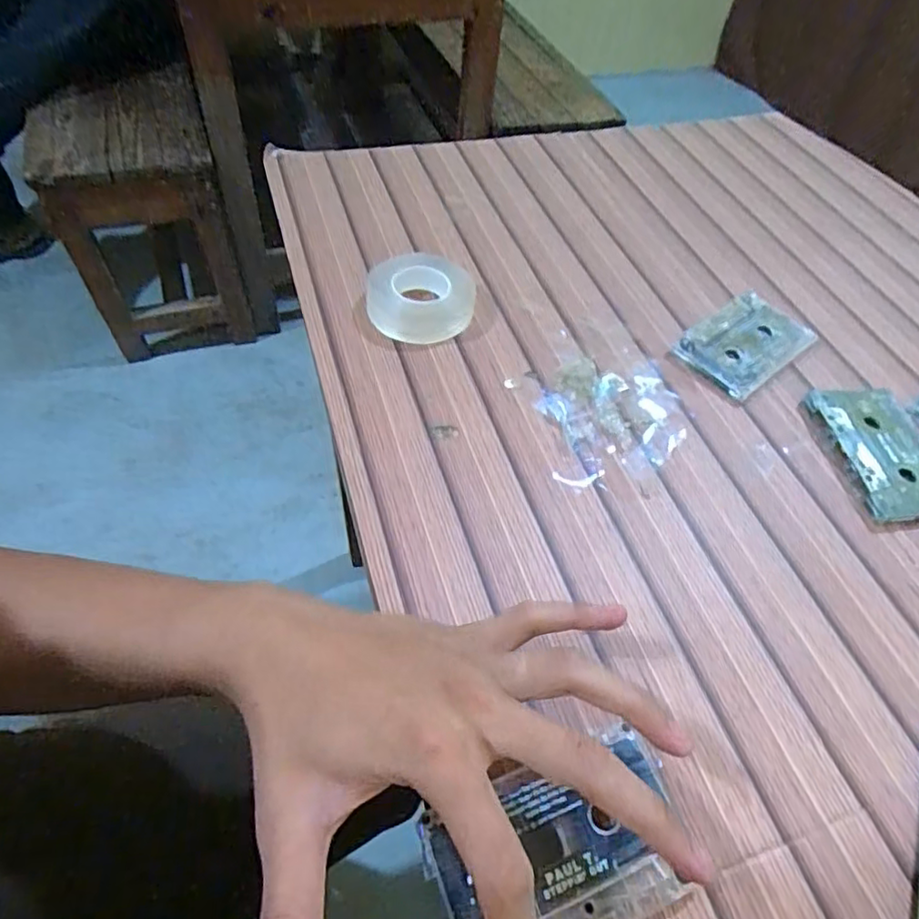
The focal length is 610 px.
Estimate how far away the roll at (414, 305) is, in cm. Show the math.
Edges: (365, 298), (476, 298)
Physical span ≈ 8.0 cm
Apparent span = 476 − 365 = 111 px
Distance = focal length × physical span / apparent span = 610 × 8.0 / 111 = 44.0 cm
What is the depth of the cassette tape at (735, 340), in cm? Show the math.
Edges: (671, 351), (817, 335)
Physical span ≈ 10.7 cm
Apparent span = √((817 − 671)² + (351 − 335)²) = 147 px
Distance = focal length × physical span / apparent span = 610 × 10.7 / 147 = 44.4 cm
